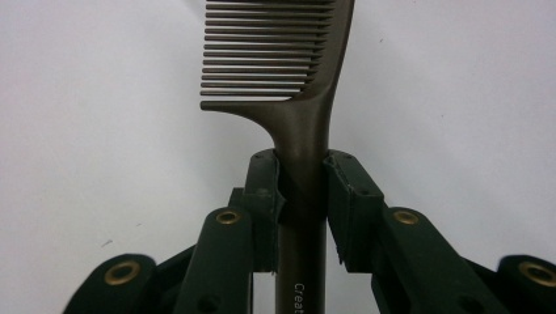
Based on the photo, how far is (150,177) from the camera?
0.167m

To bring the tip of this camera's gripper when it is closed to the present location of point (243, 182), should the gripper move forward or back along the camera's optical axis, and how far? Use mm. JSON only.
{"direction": "forward", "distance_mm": 54}

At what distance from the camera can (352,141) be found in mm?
174

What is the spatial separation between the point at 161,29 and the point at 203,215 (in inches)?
5.24

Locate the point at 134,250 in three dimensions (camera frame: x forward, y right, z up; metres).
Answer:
(0.154, -0.078, -0.051)

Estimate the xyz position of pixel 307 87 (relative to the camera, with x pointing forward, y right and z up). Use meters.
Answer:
(0.079, 0.008, 0.019)

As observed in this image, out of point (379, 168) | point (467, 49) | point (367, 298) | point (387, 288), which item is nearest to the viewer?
point (387, 288)

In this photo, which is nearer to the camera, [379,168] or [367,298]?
[367,298]

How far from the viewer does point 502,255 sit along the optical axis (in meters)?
0.157

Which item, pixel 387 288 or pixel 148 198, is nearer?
pixel 387 288

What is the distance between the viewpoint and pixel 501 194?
16.7 cm

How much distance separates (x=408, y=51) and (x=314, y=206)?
0.158m

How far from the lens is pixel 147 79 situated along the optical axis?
18.6cm

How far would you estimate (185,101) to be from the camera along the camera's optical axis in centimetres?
18.1

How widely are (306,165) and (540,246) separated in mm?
166

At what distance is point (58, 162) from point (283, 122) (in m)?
0.160

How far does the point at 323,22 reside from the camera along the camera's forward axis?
0.252 feet

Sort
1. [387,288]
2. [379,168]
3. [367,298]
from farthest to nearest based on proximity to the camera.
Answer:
[379,168] > [367,298] > [387,288]

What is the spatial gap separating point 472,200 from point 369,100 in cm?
8.5

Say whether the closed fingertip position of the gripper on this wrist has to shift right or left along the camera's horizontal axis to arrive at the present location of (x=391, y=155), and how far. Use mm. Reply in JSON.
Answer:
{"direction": "right", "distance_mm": 60}

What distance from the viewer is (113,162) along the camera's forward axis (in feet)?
0.555

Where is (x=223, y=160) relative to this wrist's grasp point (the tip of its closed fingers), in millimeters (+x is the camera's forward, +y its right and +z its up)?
(58, -41, 4)

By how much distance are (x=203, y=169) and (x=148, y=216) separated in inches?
1.58

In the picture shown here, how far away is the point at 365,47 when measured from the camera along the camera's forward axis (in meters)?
0.194

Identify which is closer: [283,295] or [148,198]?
[283,295]

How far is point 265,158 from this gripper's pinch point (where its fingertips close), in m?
0.029

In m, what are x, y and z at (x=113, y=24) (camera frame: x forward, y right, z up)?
(0.198, -0.115, 0.093)
